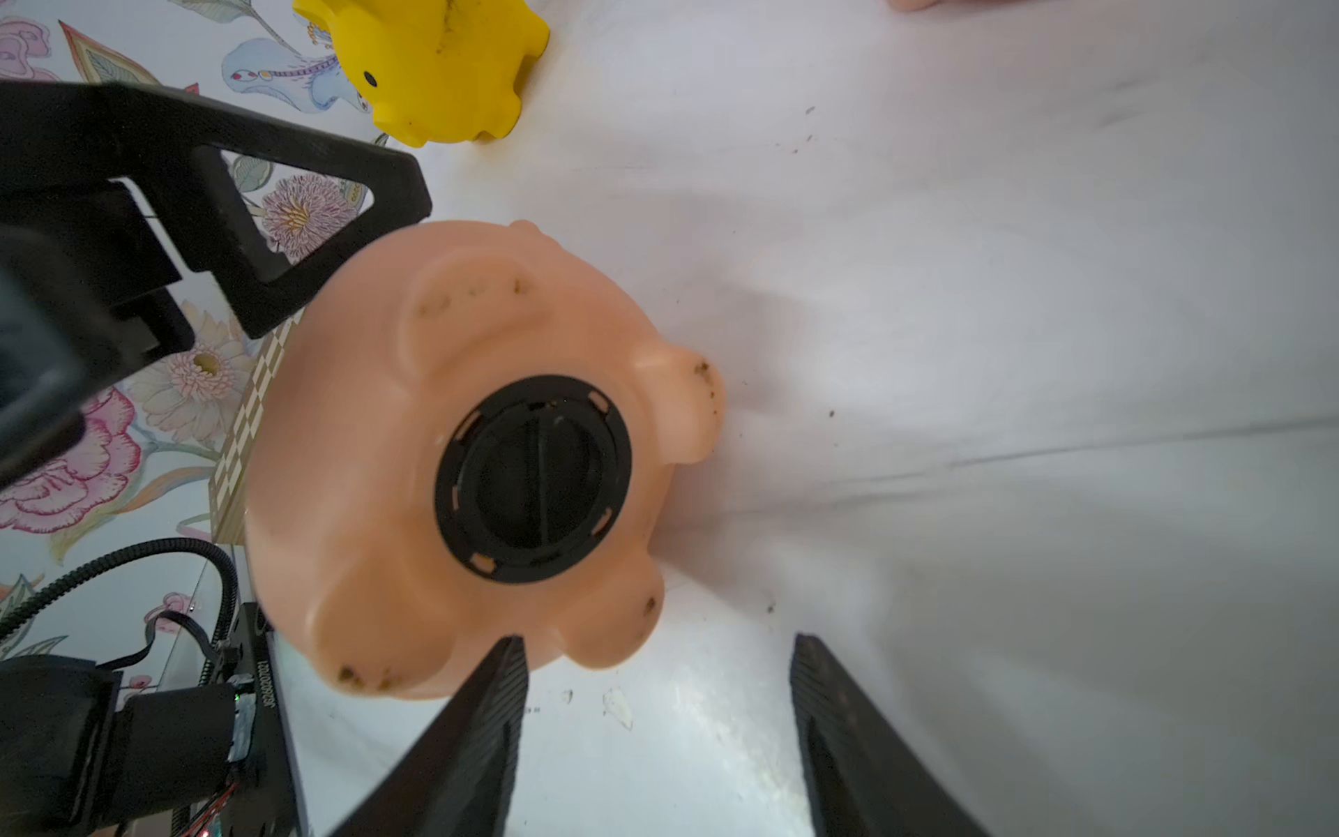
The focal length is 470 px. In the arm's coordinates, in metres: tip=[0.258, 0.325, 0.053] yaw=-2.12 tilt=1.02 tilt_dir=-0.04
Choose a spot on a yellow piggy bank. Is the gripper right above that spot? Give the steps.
Yellow piggy bank: at (429, 56)
Spot straight below the gripper: (750, 653)
Error right in the picture ≈ -0.131 m
Error up in the picture ≈ 0.256 m
Picture right, in the arm's axes = (cos(yaw), sin(yaw)) = (cos(-2.12), sin(-2.12)) = (-0.522, -0.853)
Picture up, in the arm's axes = (-sin(yaw), cos(yaw)) = (0.853, -0.522)
Move = error right · picture right + error up · picture up = -0.131 · (-0.522, -0.853) + 0.256 · (0.853, -0.522) = (0.287, -0.022) m
New position = tip + move = (0.258, 0.325) + (0.287, -0.022) = (0.545, 0.303) m
Distance to move = √(0.287² + (-0.022)²) = 0.288 m
Lined up (within 0.02 m)? 0.288 ≥ 0.02, so no
